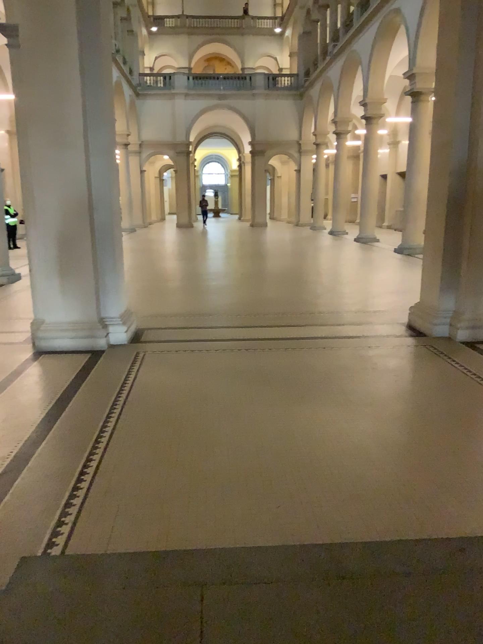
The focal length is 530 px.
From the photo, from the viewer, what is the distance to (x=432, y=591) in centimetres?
210

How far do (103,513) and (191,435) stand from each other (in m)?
0.94

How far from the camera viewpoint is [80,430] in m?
3.53

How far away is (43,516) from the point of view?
101 inches

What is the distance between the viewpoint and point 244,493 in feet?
9.12

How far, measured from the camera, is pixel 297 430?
11.6ft

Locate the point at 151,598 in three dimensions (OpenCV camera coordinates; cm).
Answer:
(-35, 109, 206)

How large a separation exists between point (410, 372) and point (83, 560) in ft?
10.5

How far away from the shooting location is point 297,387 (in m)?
4.32

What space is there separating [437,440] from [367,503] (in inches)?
35.7

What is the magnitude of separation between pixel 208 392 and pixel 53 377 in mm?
1398

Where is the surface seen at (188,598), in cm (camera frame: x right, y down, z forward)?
(-20, 109, 206)

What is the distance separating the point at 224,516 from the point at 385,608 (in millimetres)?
862

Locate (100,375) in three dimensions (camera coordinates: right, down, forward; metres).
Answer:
(-1.21, 0.52, 4.63)

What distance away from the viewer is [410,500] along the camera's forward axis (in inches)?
106

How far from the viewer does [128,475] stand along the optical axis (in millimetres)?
2961

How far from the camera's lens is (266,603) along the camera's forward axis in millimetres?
2033
